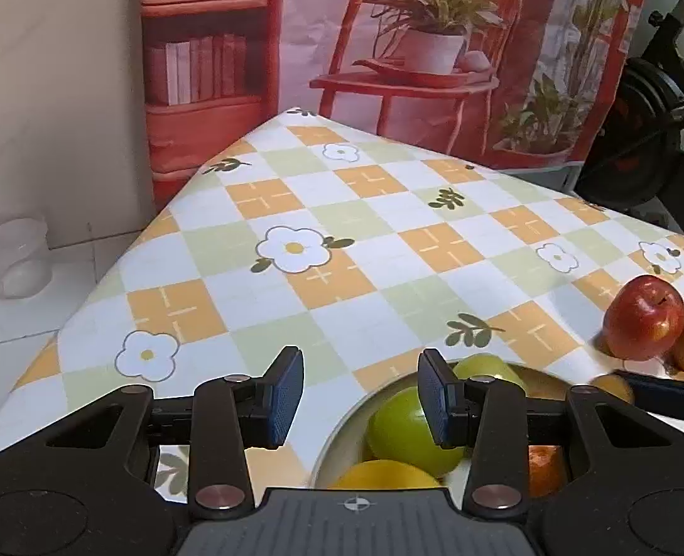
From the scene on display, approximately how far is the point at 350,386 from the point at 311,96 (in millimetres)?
629

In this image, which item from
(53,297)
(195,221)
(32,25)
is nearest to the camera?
(195,221)

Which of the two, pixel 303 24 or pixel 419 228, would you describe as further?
pixel 303 24

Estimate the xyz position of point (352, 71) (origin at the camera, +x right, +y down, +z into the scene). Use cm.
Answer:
(1.6, -36.4, 77.5)

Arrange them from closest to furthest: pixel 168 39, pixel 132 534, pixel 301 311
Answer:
1. pixel 132 534
2. pixel 301 311
3. pixel 168 39

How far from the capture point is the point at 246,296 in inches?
12.36

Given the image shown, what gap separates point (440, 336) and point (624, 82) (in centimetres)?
131.1

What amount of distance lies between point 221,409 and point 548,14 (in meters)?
1.101

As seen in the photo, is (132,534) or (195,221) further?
(195,221)

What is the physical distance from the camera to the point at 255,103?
2.363ft

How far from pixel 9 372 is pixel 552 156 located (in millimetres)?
1437

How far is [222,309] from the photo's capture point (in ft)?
0.991

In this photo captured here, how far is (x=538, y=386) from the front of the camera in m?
0.257

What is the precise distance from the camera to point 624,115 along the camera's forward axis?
1193 mm

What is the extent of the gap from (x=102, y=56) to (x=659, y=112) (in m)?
1.447

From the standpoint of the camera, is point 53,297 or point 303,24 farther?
point 53,297

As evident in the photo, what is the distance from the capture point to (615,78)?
42.92 inches

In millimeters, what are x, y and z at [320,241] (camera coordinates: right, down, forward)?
(-17, -29, 369)

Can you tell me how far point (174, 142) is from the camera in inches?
27.52

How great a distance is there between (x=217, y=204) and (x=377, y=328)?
0.180m

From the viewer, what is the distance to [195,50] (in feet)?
2.016

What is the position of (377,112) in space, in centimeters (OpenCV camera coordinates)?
(6.7, -31.5, 85.9)

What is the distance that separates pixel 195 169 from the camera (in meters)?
0.747
